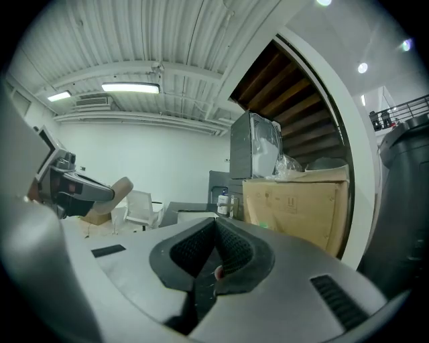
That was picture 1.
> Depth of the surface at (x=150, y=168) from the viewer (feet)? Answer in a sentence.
The surface at (x=150, y=168) lies at roughly 7.5 ft from the camera.
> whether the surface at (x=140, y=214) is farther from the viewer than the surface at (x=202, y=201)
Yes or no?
no
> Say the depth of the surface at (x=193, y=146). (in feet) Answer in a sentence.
The scene depth at the surface at (x=193, y=146) is 9.0 ft.
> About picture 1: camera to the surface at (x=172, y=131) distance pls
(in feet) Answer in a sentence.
In camera coordinates, the surface at (x=172, y=131) has a depth of 8.5 ft.
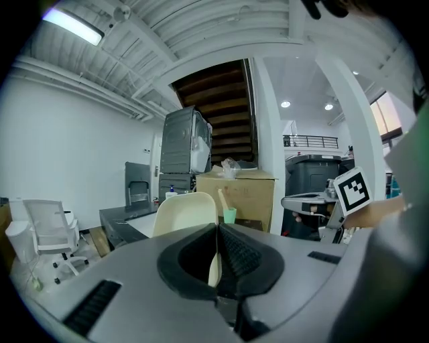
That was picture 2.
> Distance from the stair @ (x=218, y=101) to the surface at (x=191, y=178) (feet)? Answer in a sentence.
Going straight from the surface at (x=191, y=178) to the stair @ (x=218, y=101) covers 5.0 ft.
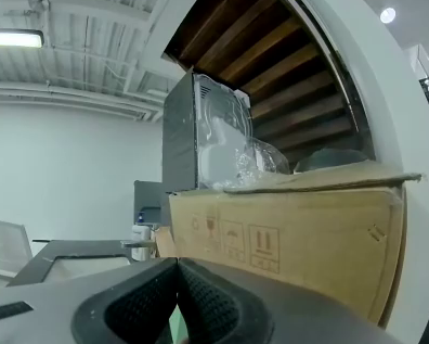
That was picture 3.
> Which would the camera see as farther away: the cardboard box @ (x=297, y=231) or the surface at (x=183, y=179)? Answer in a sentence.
Of the pair the cardboard box @ (x=297, y=231) and the surface at (x=183, y=179), the one farther out is the surface at (x=183, y=179).
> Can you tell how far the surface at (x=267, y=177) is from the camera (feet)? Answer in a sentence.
Along the camera's viewing axis, the surface at (x=267, y=177) is 1.3 ft out.
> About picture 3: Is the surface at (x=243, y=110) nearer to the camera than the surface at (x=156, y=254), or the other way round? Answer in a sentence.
Of the surface at (x=156, y=254) and the surface at (x=243, y=110), the lower depth value goes to the surface at (x=156, y=254).
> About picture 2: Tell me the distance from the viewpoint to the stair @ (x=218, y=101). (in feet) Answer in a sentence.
The stair @ (x=218, y=101) lies at roughly 5.4 ft from the camera.
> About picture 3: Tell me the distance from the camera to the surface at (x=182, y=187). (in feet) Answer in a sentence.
From the lens, the surface at (x=182, y=187) is about 3.2 ft away.
